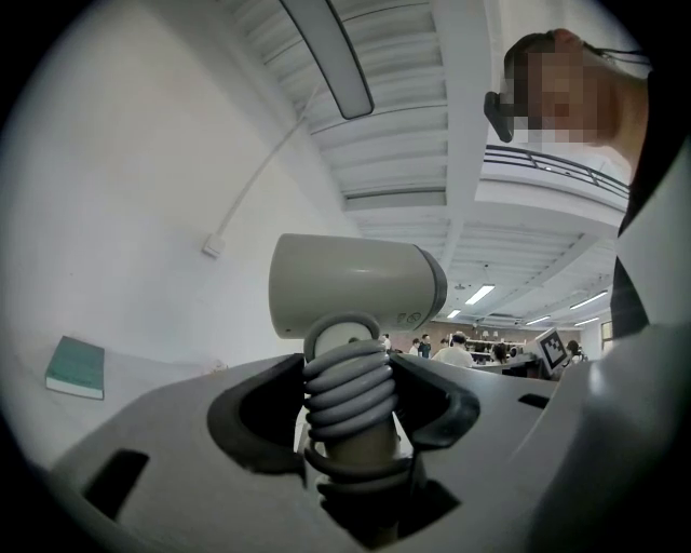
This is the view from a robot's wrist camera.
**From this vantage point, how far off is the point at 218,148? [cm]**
Roughly 58.3 cm from the viewpoint.

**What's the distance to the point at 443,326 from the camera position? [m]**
It's about 4.735 m away.

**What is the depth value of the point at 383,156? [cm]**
The camera is 130.5 cm from the point at 383,156.

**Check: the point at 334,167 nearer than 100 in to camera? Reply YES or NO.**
YES

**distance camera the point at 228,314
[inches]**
30.0 in, roughly.

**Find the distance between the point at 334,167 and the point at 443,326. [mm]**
It's about 5373 mm.

